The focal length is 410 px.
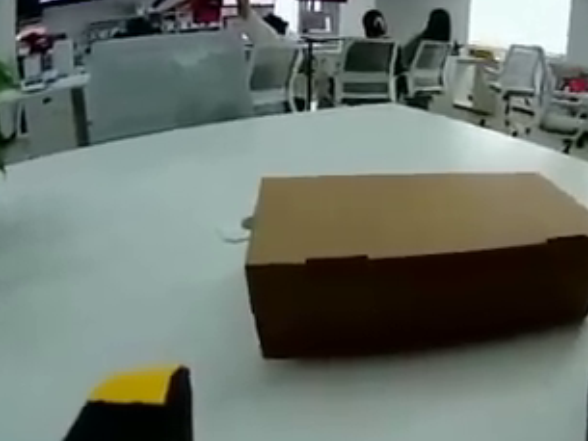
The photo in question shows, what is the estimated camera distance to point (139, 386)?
100mm

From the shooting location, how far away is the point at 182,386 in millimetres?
105

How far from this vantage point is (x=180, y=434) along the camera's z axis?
0.292 feet

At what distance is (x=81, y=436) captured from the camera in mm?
73

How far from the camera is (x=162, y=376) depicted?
0.105 metres
